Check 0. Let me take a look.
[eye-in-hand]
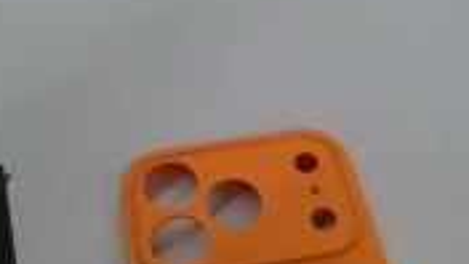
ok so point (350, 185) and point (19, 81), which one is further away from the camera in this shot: point (19, 81)
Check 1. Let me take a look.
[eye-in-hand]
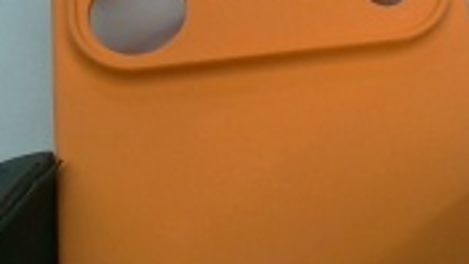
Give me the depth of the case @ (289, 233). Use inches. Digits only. 3
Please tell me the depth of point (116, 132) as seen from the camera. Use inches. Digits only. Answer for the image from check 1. 3
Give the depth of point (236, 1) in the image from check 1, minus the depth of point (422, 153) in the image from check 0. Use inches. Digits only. -4
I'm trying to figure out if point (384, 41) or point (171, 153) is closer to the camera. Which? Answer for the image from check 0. point (171, 153)
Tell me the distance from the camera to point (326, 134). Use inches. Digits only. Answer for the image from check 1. 3
